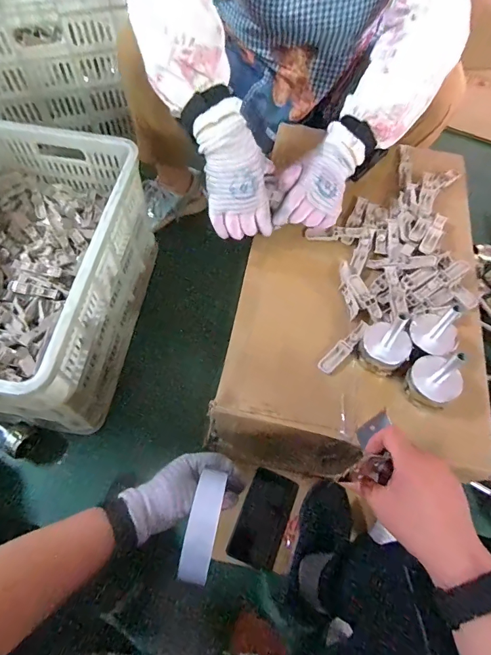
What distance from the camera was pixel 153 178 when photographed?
101.4 centimetres

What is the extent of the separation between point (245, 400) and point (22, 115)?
104.5 cm

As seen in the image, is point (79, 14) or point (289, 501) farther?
point (79, 14)

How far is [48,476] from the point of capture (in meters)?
0.790

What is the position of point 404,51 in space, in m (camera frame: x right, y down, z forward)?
(0.233, -0.405, 0.564)

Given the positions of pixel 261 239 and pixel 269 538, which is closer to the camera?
pixel 261 239

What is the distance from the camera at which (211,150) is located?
0.530m

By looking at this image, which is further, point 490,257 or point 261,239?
point 490,257

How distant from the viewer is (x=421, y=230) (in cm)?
62.9

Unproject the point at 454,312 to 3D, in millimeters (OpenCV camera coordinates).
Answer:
(256, -18, 471)

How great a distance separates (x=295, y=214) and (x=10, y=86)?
2.954 ft

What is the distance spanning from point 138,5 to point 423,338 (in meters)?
0.581

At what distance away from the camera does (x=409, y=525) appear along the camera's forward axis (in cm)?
33.4

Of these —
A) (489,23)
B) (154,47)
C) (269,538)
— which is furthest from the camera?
(489,23)

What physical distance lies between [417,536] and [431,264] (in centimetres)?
40.4

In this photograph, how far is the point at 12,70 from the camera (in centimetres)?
95.8

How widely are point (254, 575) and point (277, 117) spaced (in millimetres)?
906

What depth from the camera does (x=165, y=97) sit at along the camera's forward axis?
53.1 centimetres

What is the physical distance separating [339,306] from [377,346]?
91mm

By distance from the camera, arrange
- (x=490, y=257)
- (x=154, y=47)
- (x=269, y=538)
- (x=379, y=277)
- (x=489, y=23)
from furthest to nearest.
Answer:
1. (x=489, y=23)
2. (x=490, y=257)
3. (x=269, y=538)
4. (x=379, y=277)
5. (x=154, y=47)

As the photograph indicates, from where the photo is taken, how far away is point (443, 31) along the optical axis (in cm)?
56.7

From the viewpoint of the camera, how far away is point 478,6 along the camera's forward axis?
143.6cm

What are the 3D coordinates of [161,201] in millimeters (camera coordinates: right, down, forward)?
(-221, -334, 1015)
